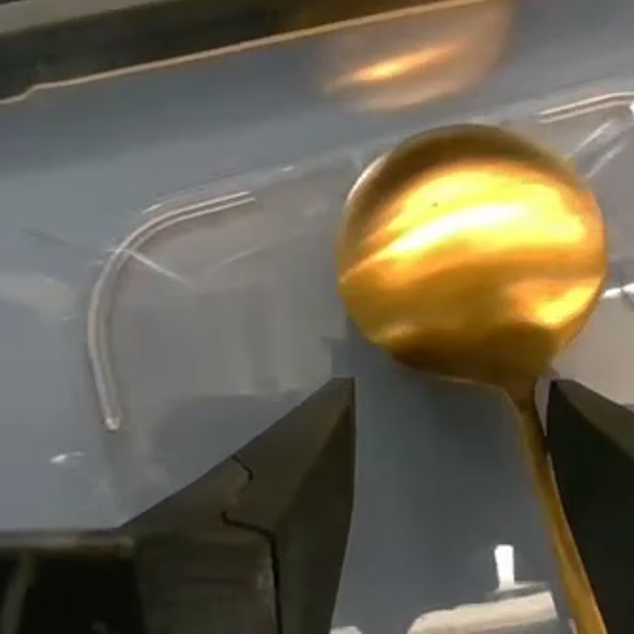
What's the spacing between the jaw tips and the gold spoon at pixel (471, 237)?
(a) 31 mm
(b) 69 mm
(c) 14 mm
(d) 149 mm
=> a
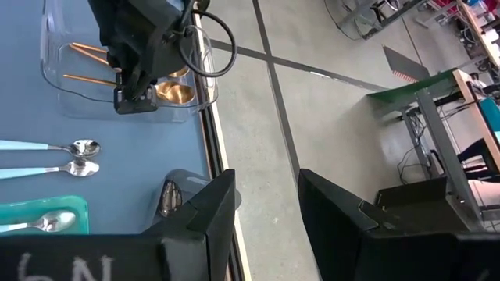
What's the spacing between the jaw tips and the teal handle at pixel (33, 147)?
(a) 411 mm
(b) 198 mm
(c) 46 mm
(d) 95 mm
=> a
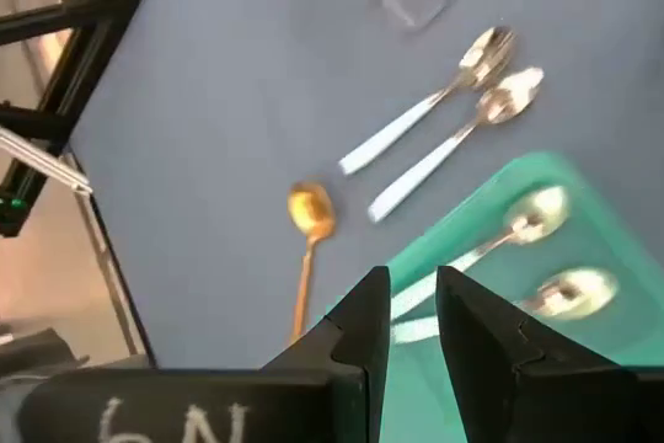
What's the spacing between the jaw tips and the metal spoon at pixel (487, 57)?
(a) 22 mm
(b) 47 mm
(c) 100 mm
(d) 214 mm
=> d
